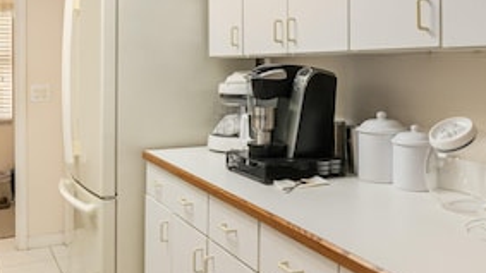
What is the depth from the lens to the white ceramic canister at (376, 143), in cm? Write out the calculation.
Edges: (379, 111), (379, 183)
Actual size across the view ≈ 24.5 cm
Size in pixels = 183 - 111 = 72 px
Focal length ≈ 550 px
Distance from the camera = focal length · actual size / size in pixels = 550 · 24.5 / 72 = 187.2 cm
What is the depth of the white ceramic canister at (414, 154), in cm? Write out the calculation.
Edges: (410, 125), (412, 191)
Actual size across the view ≈ 20.8 cm
Size in pixels = √((412 - 410)² + (191 - 125)²) = 66 px
Distance from the camera = focal length · actual size / size in pixels = 550 · 20.8 / 66 = 173.3 cm
